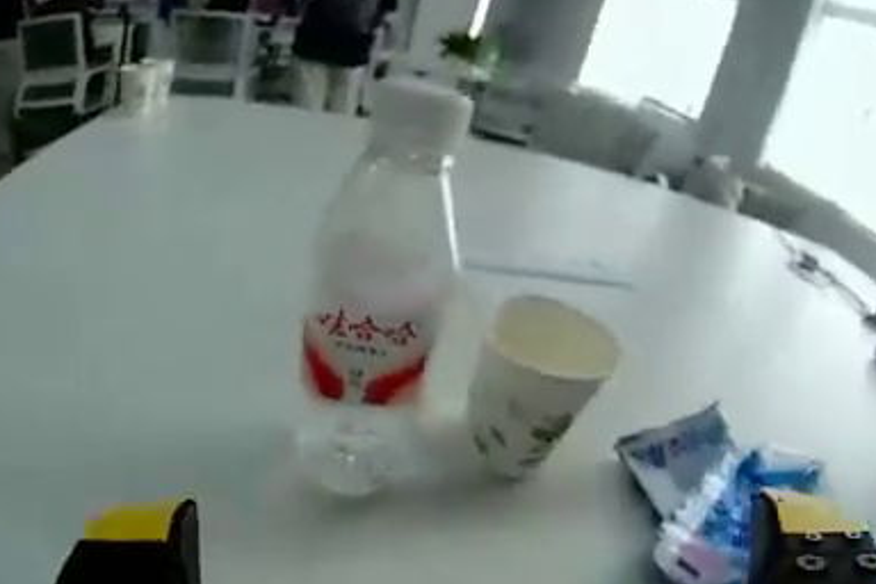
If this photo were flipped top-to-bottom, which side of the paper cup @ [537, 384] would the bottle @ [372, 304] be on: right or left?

left

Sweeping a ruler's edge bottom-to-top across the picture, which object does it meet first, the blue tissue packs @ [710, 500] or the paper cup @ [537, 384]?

the blue tissue packs

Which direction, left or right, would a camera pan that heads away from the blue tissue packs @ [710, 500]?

left

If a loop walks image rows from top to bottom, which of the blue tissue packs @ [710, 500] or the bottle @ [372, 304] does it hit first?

the bottle

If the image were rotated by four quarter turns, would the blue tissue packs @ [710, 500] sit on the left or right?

right

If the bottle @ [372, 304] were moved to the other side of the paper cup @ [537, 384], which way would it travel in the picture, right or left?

right

